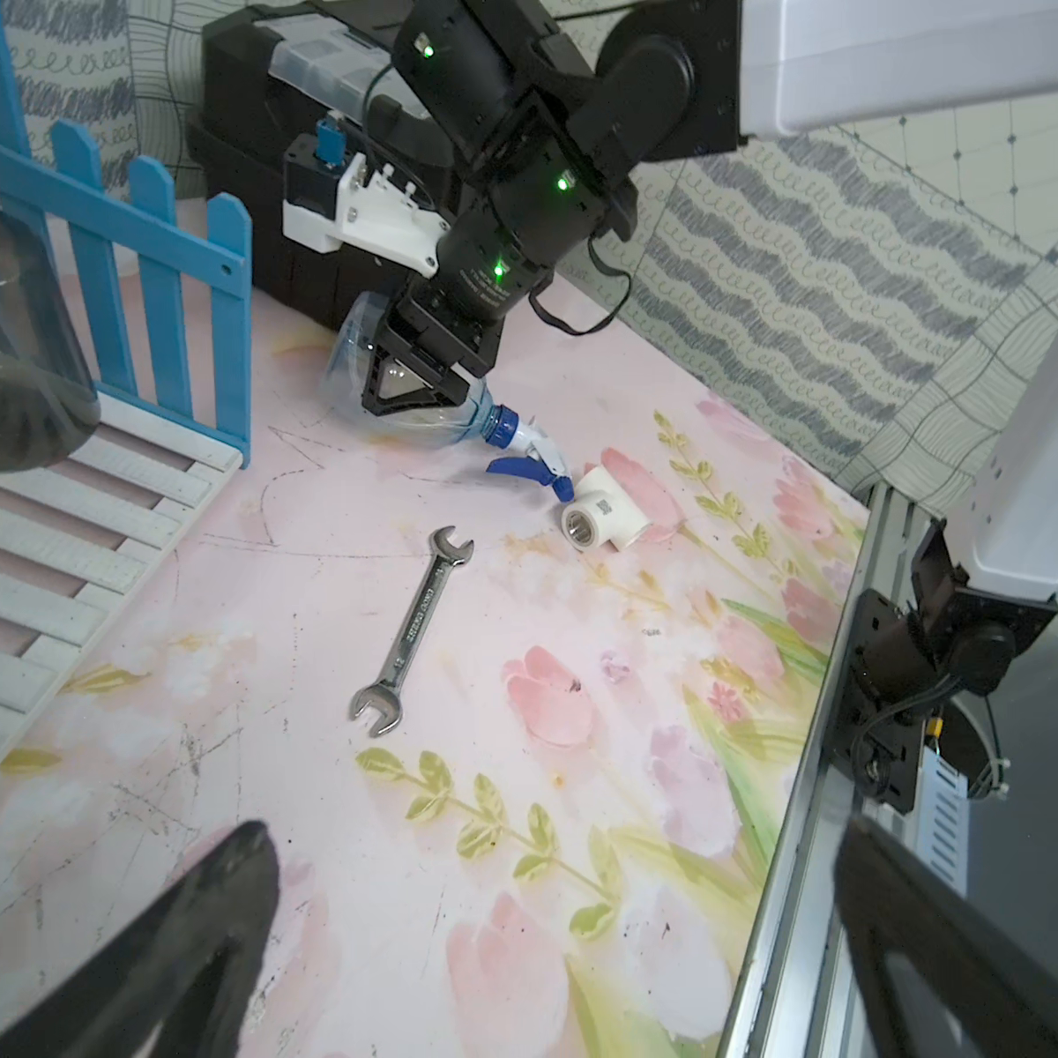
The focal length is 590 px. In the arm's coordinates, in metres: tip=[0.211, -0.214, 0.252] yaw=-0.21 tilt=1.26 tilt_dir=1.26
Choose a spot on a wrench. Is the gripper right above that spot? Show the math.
Wrench: at (452, 556)
Spot straight below the gripper: (387, 1031)
Offset right in the image ≈ -0.004 m
Offset up in the image ≈ 0.243 m
Image right, in the arm's axes = (cos(yaw), sin(yaw)) = (cos(-0.21), sin(-0.21)) = (0.978, -0.208)
Image up, in the arm's axes = (-sin(yaw), cos(yaw)) = (0.208, 0.978)
Move = offset right · image right + offset up · image up = -0.004 · (0.978, -0.208) + 0.243 · (0.208, 0.978) = (0.047, 0.238) m
Target = tip + move = (0.211, -0.214) + (0.047, 0.238) = (0.258, 0.024) m
Length of the move = √(0.047² + 0.238²) = 0.243 m
Lined up (within 0.02 m)? 0.243 ≥ 0.02, so no
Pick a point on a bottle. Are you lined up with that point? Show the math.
Bottle: at (499, 420)
Spot straight below the gripper: (387, 1031)
Offset right in the image ≈ 0.012 m
Offset up in the image ≈ 0.336 m
Image right, in the arm's axes = (cos(yaw), sin(yaw)) = (cos(-0.21), sin(-0.21)) = (0.978, -0.208)
Image up, in the arm's axes = (-sin(yaw), cos(yaw)) = (0.208, 0.978)
Move = offset right · image right + offset up · image up = 0.012 · (0.978, -0.208) + 0.336 · (0.208, 0.978) = (0.082, 0.326) m
Target = tip + move = (0.211, -0.214) + (0.082, 0.326) = (0.293, 0.112) m
Length of the move = √(0.082² + 0.326²) = 0.336 m
Lined up (within 0.02 m)? 0.336 ≥ 0.02, so no
